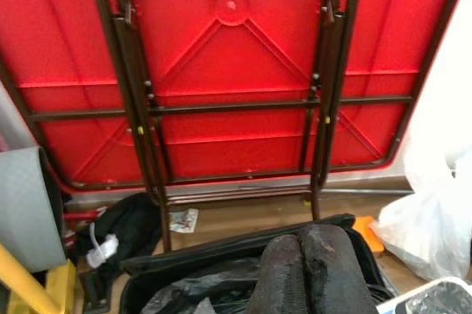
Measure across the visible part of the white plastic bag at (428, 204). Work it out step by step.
True size ≈ 33.4 cm
Opposite edges: (415, 273), (438, 152)
Size in the image = √((438 - 415)² + (273 - 152)²) = 123 px
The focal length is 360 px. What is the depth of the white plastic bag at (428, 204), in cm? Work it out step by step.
Distance from the camera = focal length · true size / size in the image = 360 · 33.4 / 123 = 97.8 cm
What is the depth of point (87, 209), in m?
1.01
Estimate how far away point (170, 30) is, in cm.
63.4
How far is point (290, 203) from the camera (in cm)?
114.7
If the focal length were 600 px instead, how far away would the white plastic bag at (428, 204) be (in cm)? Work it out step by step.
Distance from the camera = focal length · true size / size in the image = 600 · 33.4 / 123 = 162.9 cm
